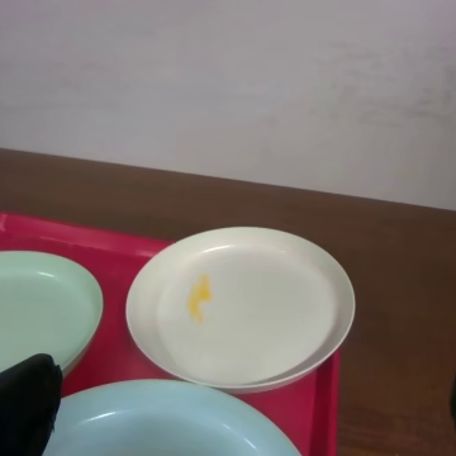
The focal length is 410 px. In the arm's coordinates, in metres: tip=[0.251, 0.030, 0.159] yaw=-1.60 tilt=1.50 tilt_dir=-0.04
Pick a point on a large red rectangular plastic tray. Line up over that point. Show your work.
Large red rectangular plastic tray: at (112, 253)
Where the gripper would land: below the image
Offset right in the image ≈ -0.138 m
Offset up in the image ≈ 0.296 m
Image right, in the arm's axes = (cos(yaw), sin(yaw)) = (cos(-1.60), sin(-1.60)) = (-0.029, -1.000)
Image up, in the arm's axes = (-sin(yaw), cos(yaw)) = (1.000, -0.029)
Move = offset right × image right + offset up × image up = -0.138 × (-0.029, -1.000) + 0.296 × (1.000, -0.029) = (0.300, 0.129) m
Target = tip + move = (0.251, 0.030) + (0.300, 0.129) = (0.551, 0.159) m
Distance to move = √(0.300² + 0.129²) = 0.327 m
Lined up already (within 0.02 m)? 0.327 ≥ 0.02, so no
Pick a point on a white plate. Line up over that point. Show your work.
White plate: at (241, 303)
Where the gripper would land: below the image
Offset right in the image ≈ 0.000 m
Offset up in the image ≈ 0.216 m
Image right, in the arm's axes = (cos(yaw), sin(yaw)) = (cos(-1.60), sin(-1.60)) = (-0.029, -1.000)
Image up, in the arm's axes = (-sin(yaw), cos(yaw)) = (1.000, -0.029)
Move = offset right × image right + offset up × image up = 0.000 × (-0.029, -1.000) + 0.216 × (1.000, -0.029) = (0.216, -0.006) m
Target = tip + move = (0.251, 0.030) + (0.216, -0.006) = (0.467, 0.024) m
Distance to move = √(0.216² + (-0.006)²) = 0.216 m
Lined up already (within 0.02 m)? 0.216 ≥ 0.02, so no
